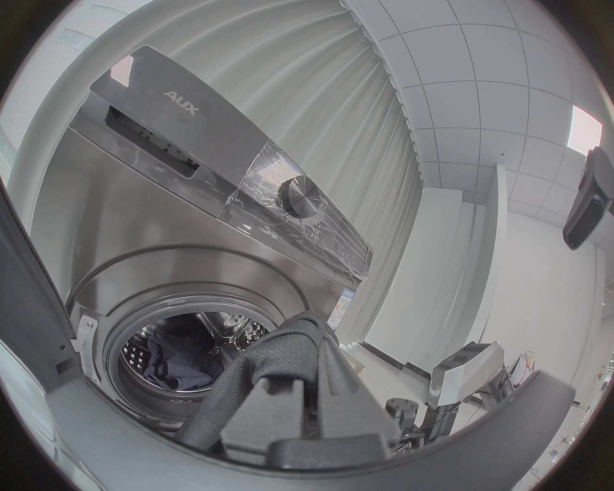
[request] Please report the distance between the lens and point <286, 139>.
Options: 18.8 cm | 37.0 cm | 73.0 cm | 144.0 cm
[reply] 73.0 cm
[request] Find how much deeper point <387, 252> is than point <299, 111> in this image.
Options: 249.4 cm | 24.3 cm | 52.8 cm | 114.7 cm
[reply] 114.7 cm
[request] Which of point <349, 110> and point <201, 221> is the camera farther from?
Options: point <349, 110> | point <201, 221>
[reply] point <349, 110>
[request] Could you estimate how far point <437, 234> is from the camera?
Options: 129.2 cm | 348.4 cm | 572.2 cm | 212.1 cm
[reply] 212.1 cm
[request] What's the distance between point <299, 111> and point <437, 234>?
Options: 116.7 cm | 252.6 cm
[reply] 252.6 cm
[request] dist point <428, 221> to point <349, 110>?
Options: 366.4 cm | 616.3 cm | 217.8 cm | 1036.7 cm
[reply] 217.8 cm
[request] What's the camera's distance to point <428, 221>?
Options: 226.5 cm | 425.7 cm | 64.1 cm | 120.5 cm
[reply] 226.5 cm
